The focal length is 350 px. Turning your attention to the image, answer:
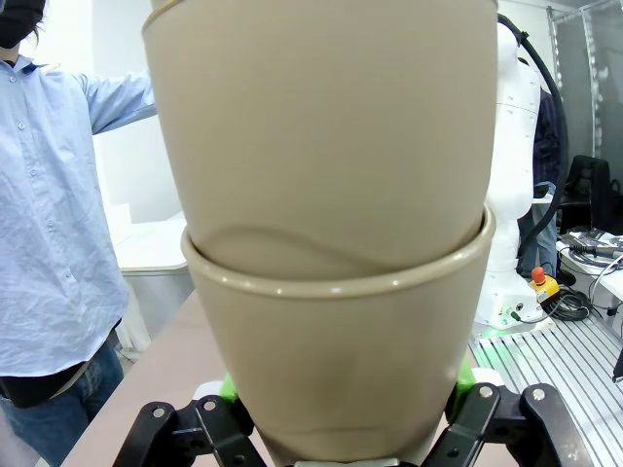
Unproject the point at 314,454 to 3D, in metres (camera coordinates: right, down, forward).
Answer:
(0.001, 0.063, 0.091)

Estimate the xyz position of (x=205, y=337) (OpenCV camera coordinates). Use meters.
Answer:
(-0.211, 0.191, 0.661)

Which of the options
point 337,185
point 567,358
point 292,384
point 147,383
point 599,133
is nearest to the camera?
point 337,185

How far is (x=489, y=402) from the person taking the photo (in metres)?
0.085

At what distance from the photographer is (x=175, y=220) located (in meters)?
1.694

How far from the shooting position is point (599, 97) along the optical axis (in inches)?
85.77

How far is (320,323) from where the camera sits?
6.6cm

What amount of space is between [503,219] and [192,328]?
2.391 ft

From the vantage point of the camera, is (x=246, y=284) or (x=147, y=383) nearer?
(x=246, y=284)

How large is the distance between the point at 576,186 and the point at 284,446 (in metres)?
2.995

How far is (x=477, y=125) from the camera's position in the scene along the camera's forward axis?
5.9 cm

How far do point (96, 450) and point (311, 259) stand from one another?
52.0cm

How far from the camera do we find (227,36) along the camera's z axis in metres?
0.048

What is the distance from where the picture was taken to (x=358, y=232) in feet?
0.198

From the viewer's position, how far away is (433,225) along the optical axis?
62mm

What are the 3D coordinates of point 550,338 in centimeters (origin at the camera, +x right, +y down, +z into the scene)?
(59.2, 24.3, 71.9)

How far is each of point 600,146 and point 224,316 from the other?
11.423ft

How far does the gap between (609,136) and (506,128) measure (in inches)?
104.64

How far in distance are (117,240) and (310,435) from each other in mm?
1554

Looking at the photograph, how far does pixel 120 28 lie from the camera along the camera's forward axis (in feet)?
5.458

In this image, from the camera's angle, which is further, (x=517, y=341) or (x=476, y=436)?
(x=517, y=341)

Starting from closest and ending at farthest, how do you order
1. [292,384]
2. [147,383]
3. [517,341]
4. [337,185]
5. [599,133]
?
[337,185] < [292,384] < [147,383] < [517,341] < [599,133]

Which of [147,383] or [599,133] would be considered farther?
[599,133]
